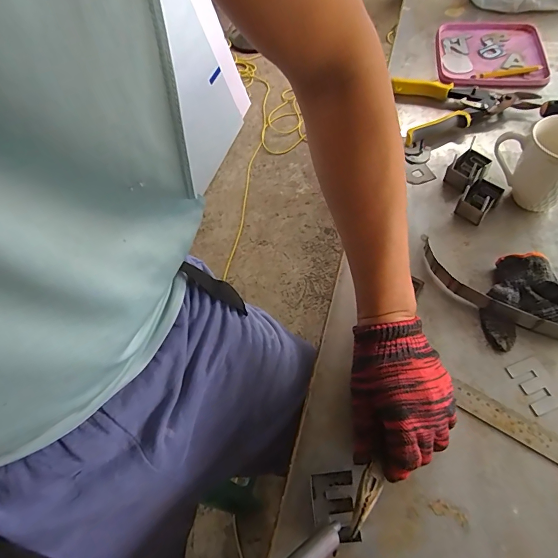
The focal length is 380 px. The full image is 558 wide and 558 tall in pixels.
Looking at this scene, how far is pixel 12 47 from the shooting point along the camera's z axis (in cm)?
15.1

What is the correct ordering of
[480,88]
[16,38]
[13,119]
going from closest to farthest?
[16,38] < [13,119] < [480,88]

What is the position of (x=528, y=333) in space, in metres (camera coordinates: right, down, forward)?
(0.285, 0.062, 0.419)

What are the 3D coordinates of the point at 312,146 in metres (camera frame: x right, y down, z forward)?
(0.032, -0.125, 0.354)

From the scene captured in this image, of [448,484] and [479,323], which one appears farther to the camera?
[479,323]

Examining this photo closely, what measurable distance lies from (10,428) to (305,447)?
0.25 metres

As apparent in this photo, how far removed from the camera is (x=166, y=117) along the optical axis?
0.21 m

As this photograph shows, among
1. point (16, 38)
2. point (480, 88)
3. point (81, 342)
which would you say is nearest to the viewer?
point (16, 38)

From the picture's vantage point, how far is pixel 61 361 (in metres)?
0.27

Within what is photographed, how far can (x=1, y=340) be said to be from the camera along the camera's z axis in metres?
0.23

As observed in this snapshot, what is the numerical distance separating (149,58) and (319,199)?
4.503 feet

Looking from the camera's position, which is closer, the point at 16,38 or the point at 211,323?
the point at 16,38

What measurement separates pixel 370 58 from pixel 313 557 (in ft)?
1.23

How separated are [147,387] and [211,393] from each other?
0.06 meters

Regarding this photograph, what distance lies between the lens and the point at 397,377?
0.34 metres

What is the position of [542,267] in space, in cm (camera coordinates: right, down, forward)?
(30.6, -1.4, 42.3)

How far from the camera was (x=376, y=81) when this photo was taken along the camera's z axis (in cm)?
30.2

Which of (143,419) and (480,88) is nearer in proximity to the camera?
(143,419)

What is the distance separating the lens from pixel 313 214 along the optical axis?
150.4 cm

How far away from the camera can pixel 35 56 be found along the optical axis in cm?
15.8

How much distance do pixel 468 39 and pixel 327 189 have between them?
0.59 meters

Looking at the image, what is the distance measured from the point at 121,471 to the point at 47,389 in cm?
13.3

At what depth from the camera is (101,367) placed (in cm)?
29.7
